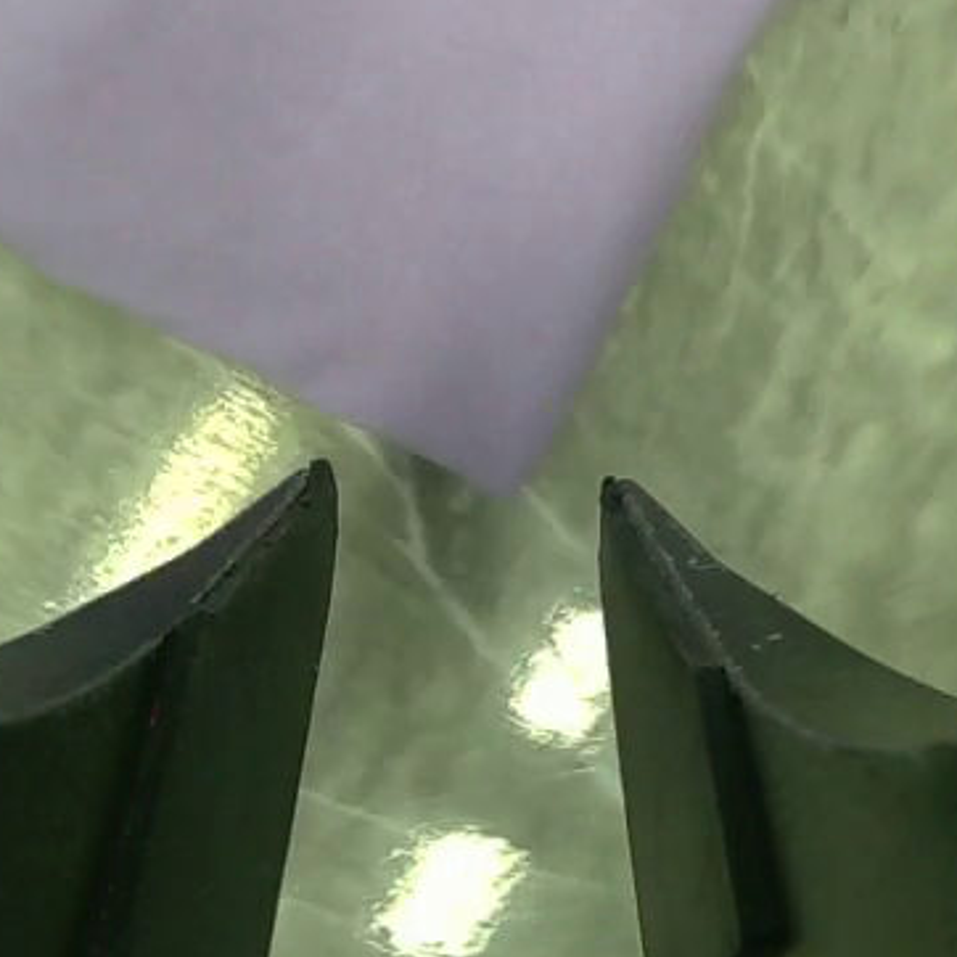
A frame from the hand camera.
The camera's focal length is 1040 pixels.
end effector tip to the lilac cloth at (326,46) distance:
0.134 m
